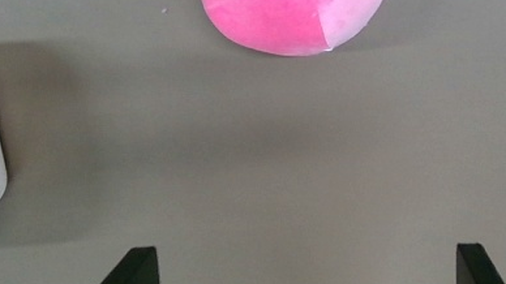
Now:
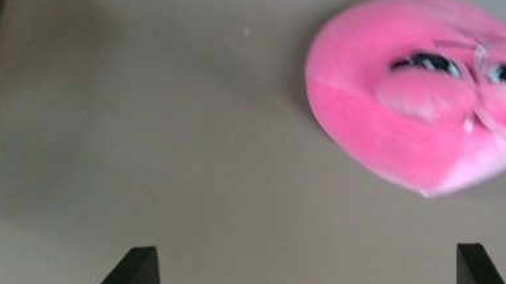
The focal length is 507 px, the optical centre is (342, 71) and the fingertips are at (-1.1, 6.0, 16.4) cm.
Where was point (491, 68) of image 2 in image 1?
out of view
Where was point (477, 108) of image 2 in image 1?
out of view
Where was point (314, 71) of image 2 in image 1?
[205, 4]
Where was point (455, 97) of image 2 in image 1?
out of view
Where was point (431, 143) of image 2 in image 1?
[292, 4]
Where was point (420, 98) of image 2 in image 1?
out of view
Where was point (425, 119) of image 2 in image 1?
out of view
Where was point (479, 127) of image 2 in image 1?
out of view
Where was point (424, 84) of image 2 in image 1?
out of view
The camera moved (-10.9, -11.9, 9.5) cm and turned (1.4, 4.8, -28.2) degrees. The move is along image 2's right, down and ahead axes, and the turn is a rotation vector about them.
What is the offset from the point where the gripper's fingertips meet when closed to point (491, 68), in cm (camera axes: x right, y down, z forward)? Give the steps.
Match in image 1: out of view, so can't triangulate
Estimated depth ≈ 31.5 cm
Right of the camera = (x − centre x) × depth / focal length = (491 − 342) × 31.5 / 507 = 9.3 cm
Down from the camera = (y − centre y) × depth / focal length = (68 − 71) × 31.5 / 507 = -0.2 cm
Offset = (right, down, depth) − fingertips = (9.3, -0.2, 31.5) − (-1.1, 6.0, 16.4) = (10.4, -6.2, 15.1) cm
Between the fingers? no
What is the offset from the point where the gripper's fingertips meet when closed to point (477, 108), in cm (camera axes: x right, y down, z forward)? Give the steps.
Match in image 1: out of view, so can't triangulate
Estimated depth ≈ 30.3 cm
Right of the camera = (x − centre x) × depth / focal length = (477 − 342) × 30.3 / 507 = 8.1 cm
Down from the camera = (y − centre y) × depth / focal length = (108 − 71) × 30.3 / 507 = 2.2 cm
Offset = (right, down, depth) − fingertips = (8.1, 2.2, 30.3) − (-1.1, 6.0, 16.4) = (9.2, -3.8, 13.9) cm
Between the fingers? no
